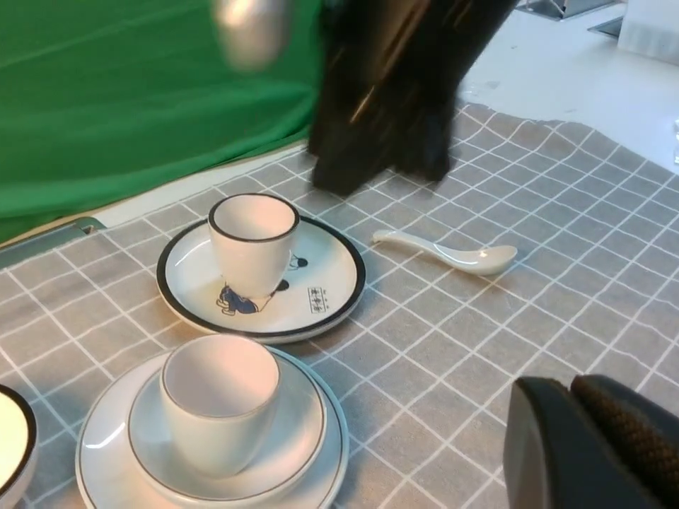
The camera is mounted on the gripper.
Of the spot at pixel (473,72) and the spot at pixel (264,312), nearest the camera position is the spot at pixel (264,312).
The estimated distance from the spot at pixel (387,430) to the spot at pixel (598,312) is 25.6 cm.
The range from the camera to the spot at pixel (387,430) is 47.0 cm.
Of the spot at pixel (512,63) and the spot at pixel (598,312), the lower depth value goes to the spot at pixel (598,312).
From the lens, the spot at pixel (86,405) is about 46.3 cm away.
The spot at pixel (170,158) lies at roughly 71.4 cm from the camera.
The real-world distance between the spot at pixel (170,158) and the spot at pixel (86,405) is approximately 33.4 cm.
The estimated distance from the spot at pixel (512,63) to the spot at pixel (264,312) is 78.2 cm.
